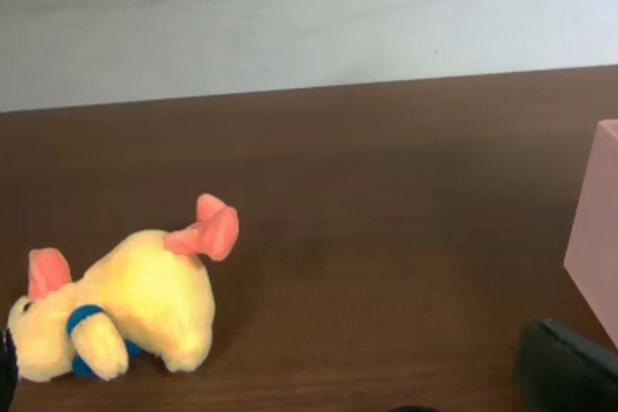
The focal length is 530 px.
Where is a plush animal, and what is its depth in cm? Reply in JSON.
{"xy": [138, 308], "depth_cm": 28.3}
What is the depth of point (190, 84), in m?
0.624
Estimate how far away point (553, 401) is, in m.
0.084
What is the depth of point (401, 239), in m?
0.374
